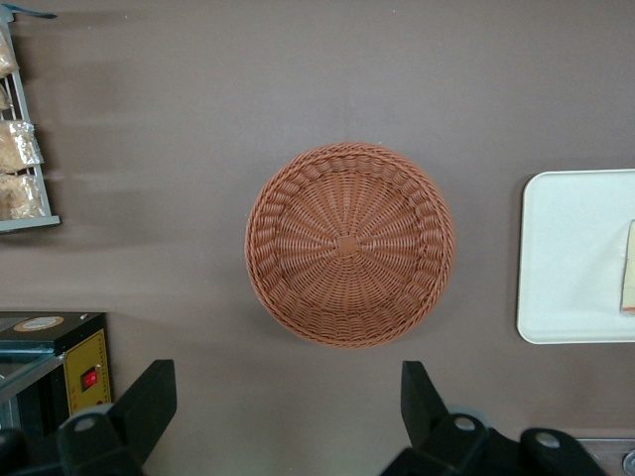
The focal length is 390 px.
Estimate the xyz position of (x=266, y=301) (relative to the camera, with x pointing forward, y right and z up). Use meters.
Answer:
(0.552, -0.077, -0.084)

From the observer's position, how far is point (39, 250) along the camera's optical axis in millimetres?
611

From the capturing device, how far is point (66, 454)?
0.302ft

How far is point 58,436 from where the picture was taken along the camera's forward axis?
10.0 centimetres

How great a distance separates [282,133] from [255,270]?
0.205 meters

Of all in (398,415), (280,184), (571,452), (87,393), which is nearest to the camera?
(571,452)

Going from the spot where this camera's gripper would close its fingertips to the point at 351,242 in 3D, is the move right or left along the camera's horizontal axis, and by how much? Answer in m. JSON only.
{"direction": "right", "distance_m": 0.060}

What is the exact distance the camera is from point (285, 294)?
1.890ft

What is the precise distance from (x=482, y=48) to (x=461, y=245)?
0.930 ft

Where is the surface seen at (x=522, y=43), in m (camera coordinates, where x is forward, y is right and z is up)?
(0.538, 0.284, 0.282)

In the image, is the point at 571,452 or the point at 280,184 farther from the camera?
the point at 280,184

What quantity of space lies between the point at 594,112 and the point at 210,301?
637 mm

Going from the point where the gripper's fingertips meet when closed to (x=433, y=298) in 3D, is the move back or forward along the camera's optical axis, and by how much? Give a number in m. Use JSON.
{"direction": "forward", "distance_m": 0.379}

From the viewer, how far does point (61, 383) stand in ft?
1.676

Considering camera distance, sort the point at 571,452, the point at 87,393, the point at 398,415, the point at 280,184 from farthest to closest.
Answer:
the point at 398,415
the point at 87,393
the point at 280,184
the point at 571,452

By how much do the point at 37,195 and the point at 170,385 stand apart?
0.576 meters

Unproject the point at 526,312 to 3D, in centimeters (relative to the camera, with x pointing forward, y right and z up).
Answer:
(59.6, 32.1, -10.9)

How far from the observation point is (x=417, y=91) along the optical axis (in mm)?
553

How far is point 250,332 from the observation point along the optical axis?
620mm

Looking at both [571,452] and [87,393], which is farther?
[87,393]

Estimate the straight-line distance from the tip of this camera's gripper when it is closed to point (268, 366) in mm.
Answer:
493

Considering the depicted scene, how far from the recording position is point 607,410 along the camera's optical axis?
0.618 m

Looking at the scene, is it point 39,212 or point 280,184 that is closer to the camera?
point 280,184

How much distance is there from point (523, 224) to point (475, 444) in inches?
21.80

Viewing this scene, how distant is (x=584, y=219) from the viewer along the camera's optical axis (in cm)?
57.0

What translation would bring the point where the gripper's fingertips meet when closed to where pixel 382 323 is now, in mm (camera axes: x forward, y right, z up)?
(408, 105, -67)

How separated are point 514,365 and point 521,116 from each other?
1.260 feet
